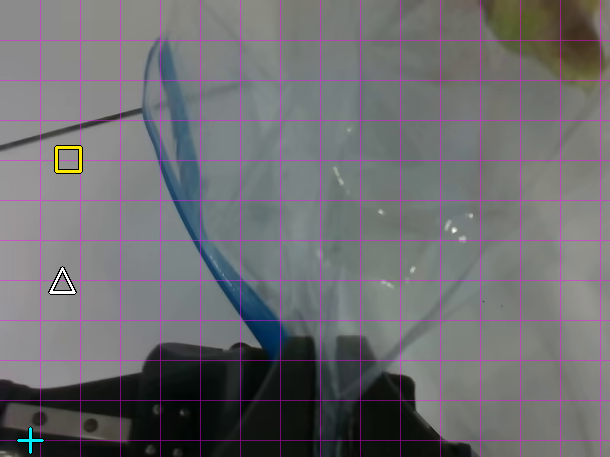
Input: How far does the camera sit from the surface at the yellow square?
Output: About 61.6 cm
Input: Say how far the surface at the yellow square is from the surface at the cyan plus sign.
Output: About 58.1 cm
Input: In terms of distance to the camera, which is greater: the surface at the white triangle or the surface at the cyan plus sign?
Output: The surface at the white triangle
